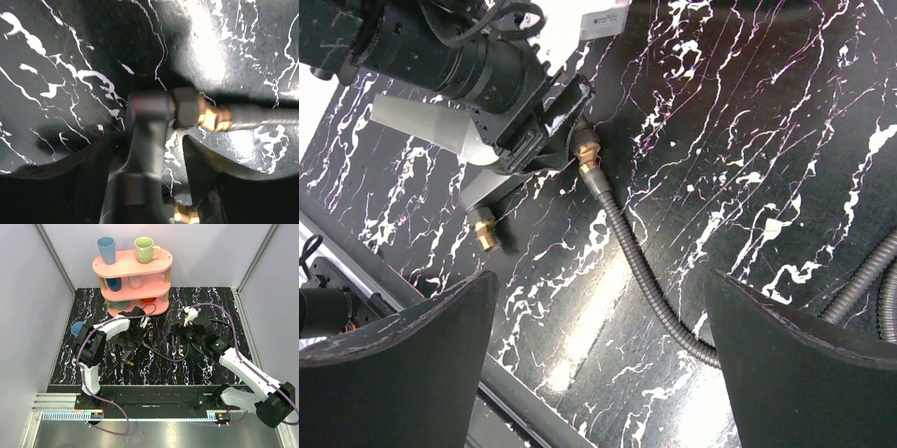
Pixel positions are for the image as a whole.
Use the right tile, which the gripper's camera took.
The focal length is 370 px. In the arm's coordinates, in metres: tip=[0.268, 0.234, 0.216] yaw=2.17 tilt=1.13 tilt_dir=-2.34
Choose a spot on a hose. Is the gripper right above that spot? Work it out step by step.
Hose: at (635, 252)
Spot straight below the gripper: (688, 293)
Gap right in the picture ≈ -0.047 m
Gap up in the picture ≈ 0.039 m
Picture right, in the arm's axes = (cos(yaw), sin(yaw)) = (cos(2.17), sin(2.17)) = (-0.564, 0.826)
Picture up, in the arm's axes = (-sin(yaw), cos(yaw)) = (-0.826, -0.564)
Move = gap right · picture right + gap up · picture up = -0.047 · (-0.564, 0.826) + 0.039 · (-0.826, -0.564) = (-0.006, -0.061) m
Goal = tip + move = (0.268, 0.234) + (-0.006, -0.061) = (0.262, 0.173) m
Length of the move = √((-0.006)² + (-0.061)²) = 0.061 m
Lined up (within 0.02 m)? 0.061 ≥ 0.02, so no
